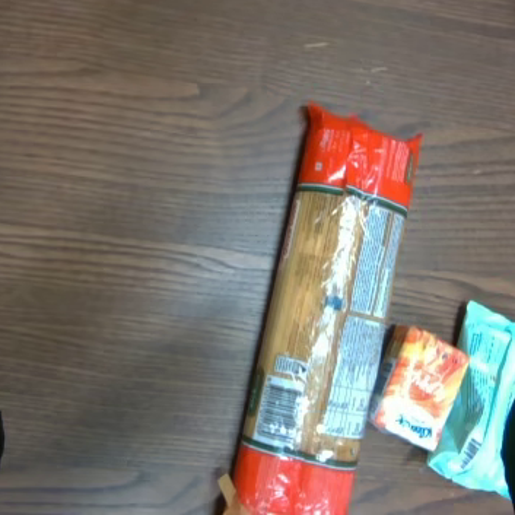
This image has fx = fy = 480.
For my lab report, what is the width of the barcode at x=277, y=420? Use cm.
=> About 2.4 centimeters
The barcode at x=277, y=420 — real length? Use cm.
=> About 4.2 centimeters
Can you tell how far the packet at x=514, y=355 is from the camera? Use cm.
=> About 34.9 centimeters
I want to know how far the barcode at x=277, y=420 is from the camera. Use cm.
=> About 31.6 centimeters
